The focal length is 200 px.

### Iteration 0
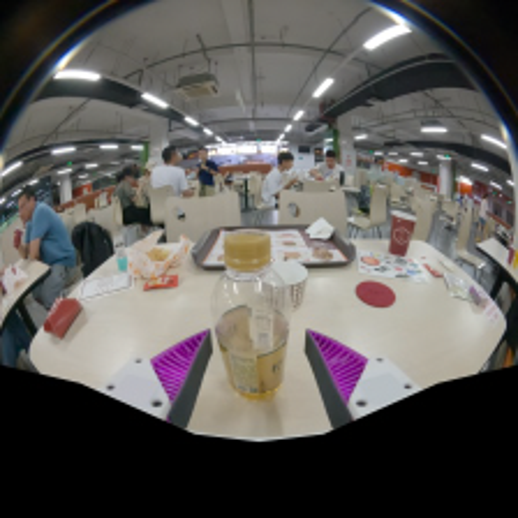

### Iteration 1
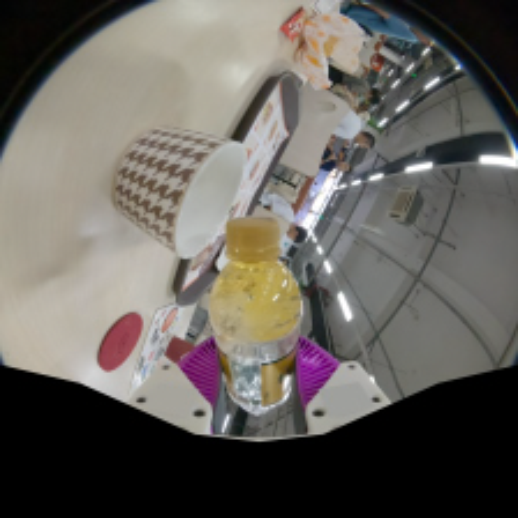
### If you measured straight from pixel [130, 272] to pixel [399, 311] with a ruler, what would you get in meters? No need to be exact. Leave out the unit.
4.2

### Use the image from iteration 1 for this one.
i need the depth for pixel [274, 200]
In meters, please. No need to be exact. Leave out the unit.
2.5

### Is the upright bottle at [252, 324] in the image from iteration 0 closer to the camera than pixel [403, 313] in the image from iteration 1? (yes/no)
yes

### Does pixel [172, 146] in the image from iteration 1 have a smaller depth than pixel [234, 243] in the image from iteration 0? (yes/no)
yes

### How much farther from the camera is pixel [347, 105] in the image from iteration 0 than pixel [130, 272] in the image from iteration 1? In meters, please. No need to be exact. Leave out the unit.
3.5

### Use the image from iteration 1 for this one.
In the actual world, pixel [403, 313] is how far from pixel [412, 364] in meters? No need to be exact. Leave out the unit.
1.1

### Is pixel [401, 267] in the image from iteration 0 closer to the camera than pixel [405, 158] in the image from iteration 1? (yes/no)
yes

